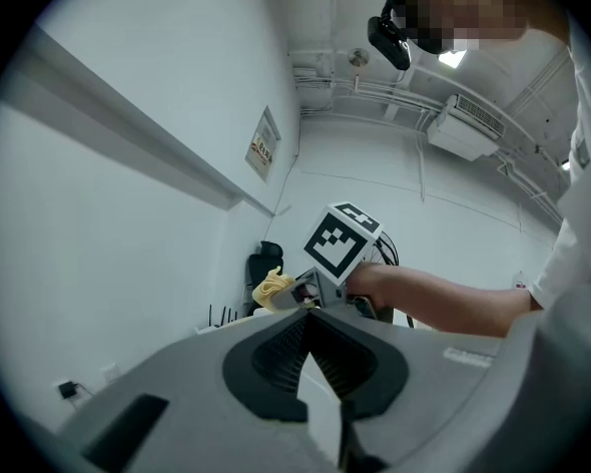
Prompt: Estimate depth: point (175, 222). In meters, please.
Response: Roughly 0.711 m from the viewpoint.

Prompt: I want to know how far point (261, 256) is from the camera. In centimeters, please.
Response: Roughly 141.9 cm from the viewpoint.

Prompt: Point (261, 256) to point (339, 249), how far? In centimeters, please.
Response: The distance is about 133.0 cm.

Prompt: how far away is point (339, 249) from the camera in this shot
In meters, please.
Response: Roughly 0.152 m.

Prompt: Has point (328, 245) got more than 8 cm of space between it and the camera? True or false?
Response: True

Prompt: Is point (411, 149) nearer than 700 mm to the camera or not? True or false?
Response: False

